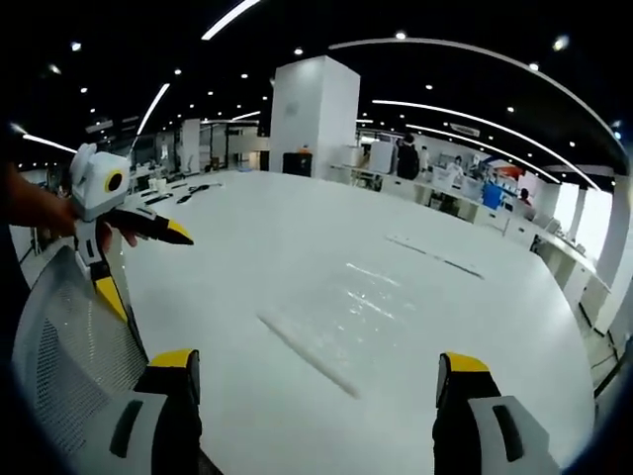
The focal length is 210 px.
(1) Range to the surface at <341, 78>?
Options: 4.5 feet | 2.8 feet | 7.2 feet
Solution: 7.2 feet
(2) I need to know which of the surface at <411, 155> and the bag at pixel <346, 312> is farther from the camera.
Options: the surface at <411, 155> | the bag at pixel <346, 312>
Solution: the surface at <411, 155>
(3) What's the depth to the surface at <291, 386>?
Options: 0.4 feet | 0.3 feet | 0.6 feet | 0.2 feet
Solution: 0.6 feet
